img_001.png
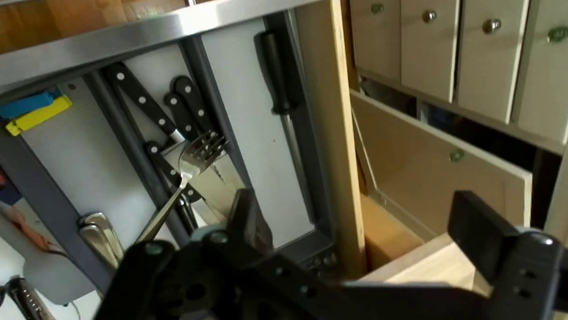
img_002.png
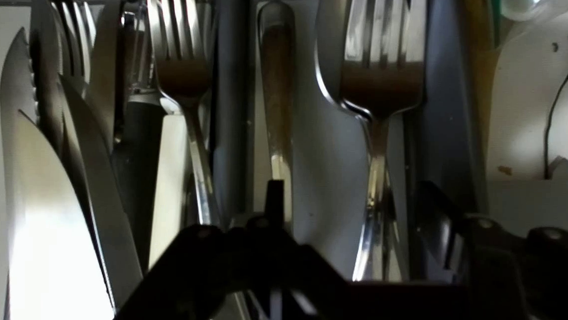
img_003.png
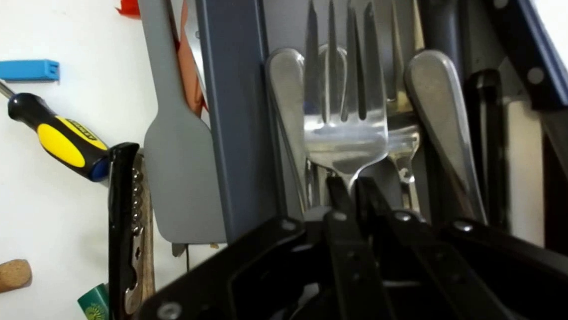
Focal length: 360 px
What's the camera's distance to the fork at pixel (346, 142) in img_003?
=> Depth: 0.165 metres.
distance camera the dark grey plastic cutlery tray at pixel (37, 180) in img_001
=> I'd say 0.394 metres.
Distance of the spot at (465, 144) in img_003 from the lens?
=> Looks like 0.180 metres.
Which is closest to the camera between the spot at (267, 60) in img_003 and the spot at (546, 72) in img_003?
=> That would be the spot at (546, 72) in img_003.
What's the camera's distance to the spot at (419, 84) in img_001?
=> Maybe 1.100 metres.
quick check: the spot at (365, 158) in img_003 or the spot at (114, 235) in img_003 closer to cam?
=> The spot at (365, 158) in img_003 is closest.
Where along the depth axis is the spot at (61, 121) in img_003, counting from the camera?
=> The spot at (61, 121) in img_003 sits about 0.259 metres away.
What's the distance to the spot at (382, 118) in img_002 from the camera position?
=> I'd estimate 0.184 metres.
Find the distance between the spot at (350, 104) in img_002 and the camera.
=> It's about 0.187 metres away.
